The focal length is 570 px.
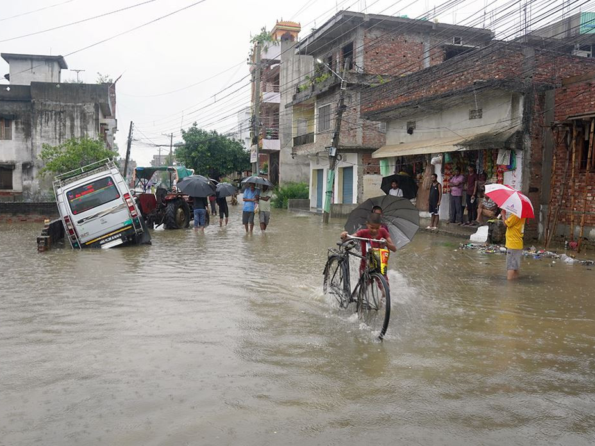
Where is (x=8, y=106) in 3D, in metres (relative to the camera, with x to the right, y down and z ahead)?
(-15.94, -6.44, 31.19)

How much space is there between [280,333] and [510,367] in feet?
7.89

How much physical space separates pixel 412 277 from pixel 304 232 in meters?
9.14

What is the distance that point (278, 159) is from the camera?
43637 mm

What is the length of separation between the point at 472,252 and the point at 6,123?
1082 inches

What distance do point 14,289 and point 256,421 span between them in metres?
6.35

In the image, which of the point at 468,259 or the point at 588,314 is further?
the point at 468,259

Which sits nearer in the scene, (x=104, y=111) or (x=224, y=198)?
(x=224, y=198)

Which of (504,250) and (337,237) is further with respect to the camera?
(337,237)

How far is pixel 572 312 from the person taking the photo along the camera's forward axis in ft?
25.0

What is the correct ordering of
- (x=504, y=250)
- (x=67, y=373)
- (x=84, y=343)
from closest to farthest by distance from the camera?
(x=67, y=373) < (x=84, y=343) < (x=504, y=250)

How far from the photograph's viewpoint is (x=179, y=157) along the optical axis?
46957 millimetres

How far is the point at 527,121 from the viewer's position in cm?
1554

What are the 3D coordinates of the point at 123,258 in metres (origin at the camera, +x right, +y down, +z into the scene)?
(-3.81, 0.78, 12.43)

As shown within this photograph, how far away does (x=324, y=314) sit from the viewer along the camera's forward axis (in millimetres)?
7253

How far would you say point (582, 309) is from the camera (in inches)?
308

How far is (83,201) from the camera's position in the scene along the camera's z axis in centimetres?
1379

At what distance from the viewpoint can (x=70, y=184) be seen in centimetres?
1391

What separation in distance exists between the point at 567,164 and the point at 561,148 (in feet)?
2.92

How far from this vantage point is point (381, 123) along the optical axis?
90.9ft

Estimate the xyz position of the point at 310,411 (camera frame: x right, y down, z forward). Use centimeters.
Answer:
(9, 138, 419)

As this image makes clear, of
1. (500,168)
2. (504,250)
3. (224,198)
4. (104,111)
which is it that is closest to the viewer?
(504,250)

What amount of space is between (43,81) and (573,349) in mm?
40132
